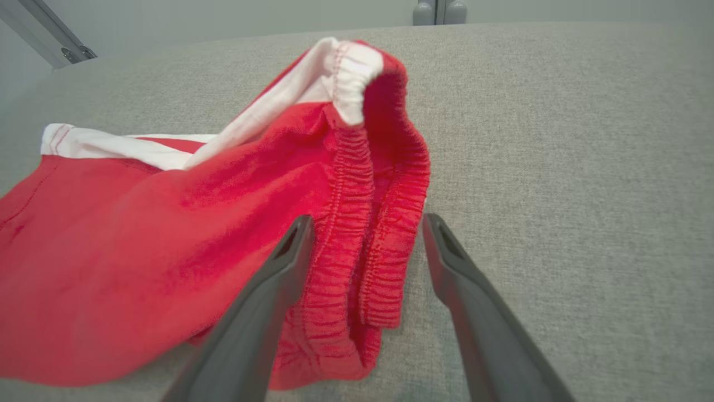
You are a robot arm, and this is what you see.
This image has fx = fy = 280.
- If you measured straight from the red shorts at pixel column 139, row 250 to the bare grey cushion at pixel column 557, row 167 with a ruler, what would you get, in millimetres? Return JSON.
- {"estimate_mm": 221}
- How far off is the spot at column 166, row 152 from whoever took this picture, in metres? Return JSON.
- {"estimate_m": 0.178}
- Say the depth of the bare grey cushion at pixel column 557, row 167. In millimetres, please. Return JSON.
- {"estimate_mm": 155}
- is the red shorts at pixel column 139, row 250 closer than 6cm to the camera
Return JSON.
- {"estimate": false}
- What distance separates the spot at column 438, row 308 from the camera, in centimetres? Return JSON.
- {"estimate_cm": 12.6}
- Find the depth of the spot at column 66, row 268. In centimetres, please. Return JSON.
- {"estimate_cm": 14.1}
